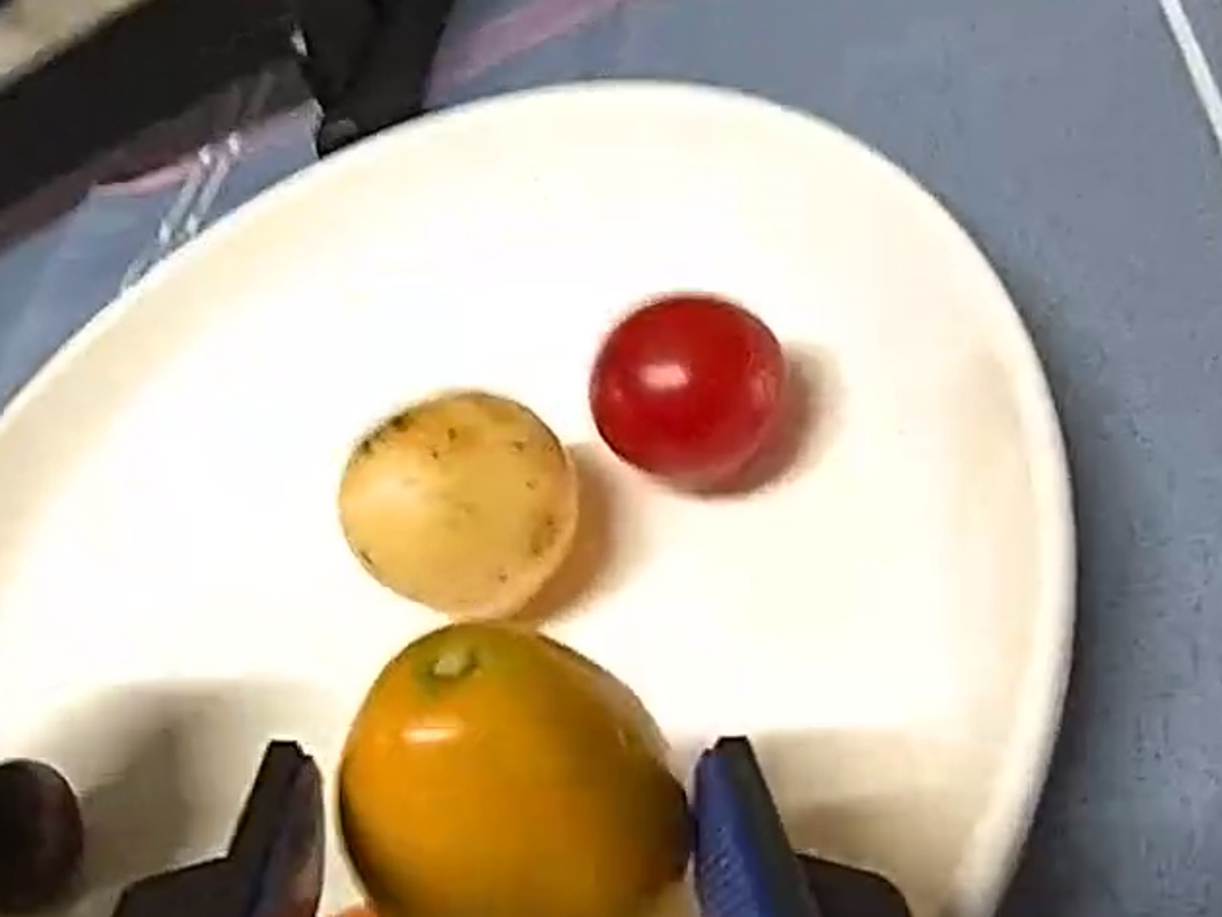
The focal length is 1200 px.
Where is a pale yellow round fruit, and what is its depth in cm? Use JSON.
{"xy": [461, 506], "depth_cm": 17.8}
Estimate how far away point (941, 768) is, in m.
0.133
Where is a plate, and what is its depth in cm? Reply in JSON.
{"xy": [148, 593], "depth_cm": 25.3}
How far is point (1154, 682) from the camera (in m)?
0.135
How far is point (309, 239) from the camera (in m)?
0.272
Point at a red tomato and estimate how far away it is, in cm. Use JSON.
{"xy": [688, 383], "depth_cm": 17.9}
